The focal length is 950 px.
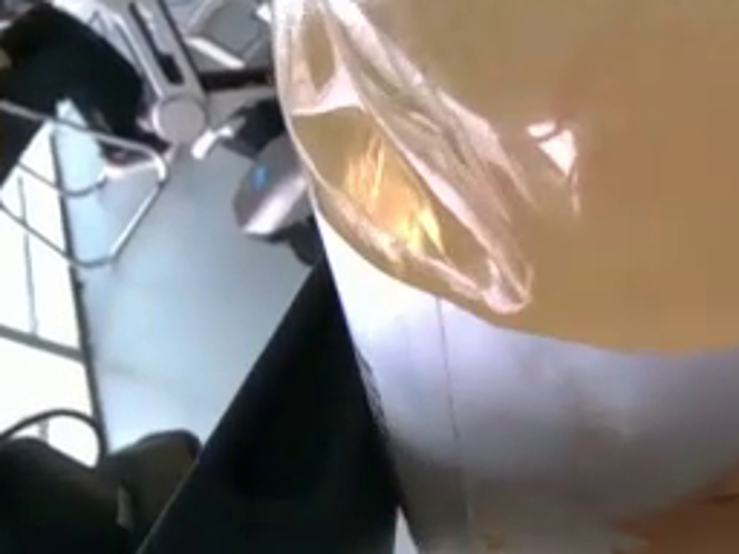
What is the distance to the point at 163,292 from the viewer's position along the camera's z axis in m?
3.34

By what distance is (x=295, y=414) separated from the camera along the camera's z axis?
3.59 inches

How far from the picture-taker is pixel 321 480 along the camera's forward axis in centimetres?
8.4

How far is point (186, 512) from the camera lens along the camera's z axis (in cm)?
8.2

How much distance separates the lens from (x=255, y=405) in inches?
3.61

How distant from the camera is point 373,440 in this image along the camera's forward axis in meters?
0.09

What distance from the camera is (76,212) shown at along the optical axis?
3942 millimetres

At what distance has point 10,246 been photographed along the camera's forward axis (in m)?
3.62
